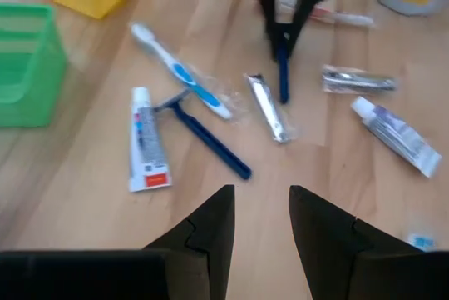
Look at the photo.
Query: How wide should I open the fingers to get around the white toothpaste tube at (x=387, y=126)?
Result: 2.7cm
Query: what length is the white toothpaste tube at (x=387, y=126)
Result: 10.3cm
